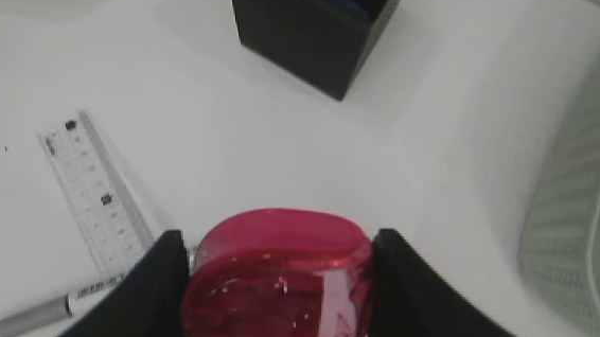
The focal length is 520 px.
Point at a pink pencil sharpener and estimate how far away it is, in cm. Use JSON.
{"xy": [280, 295], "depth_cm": 10.0}
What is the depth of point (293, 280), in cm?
10.0
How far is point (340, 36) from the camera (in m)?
0.224
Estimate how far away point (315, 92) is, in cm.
30.9
